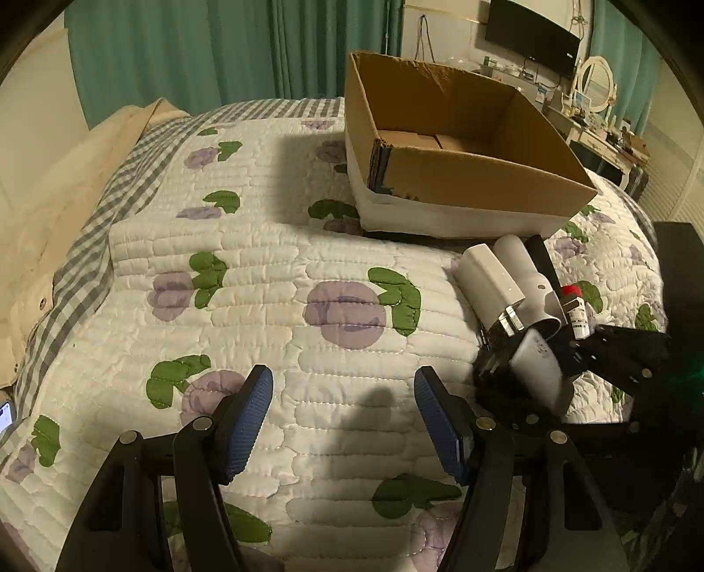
How much distance separates the camera from the surface at x=414, y=75? Tell me briefly. Approximately 213 mm.
How much distance separates the camera from the surface at x=161, y=384? Tell me briefly. Approximately 130 mm.
How much distance separates the camera from the surface at x=299, y=464? Tell me briefly. Approximately 113 mm.
How much distance separates the camera from the surface at x=221, y=314? Tell me briefly. Approximately 160 mm.
How much distance separates the camera from the surface at x=292, y=361? Tell me briefly. Approximately 142 mm.
How much distance separates the camera from the surface at x=152, y=280? Tell me briefly. Approximately 176 mm.
So how far away from us is the surface at x=258, y=195 in this picture? Tell me briefly. Approximately 238 mm.
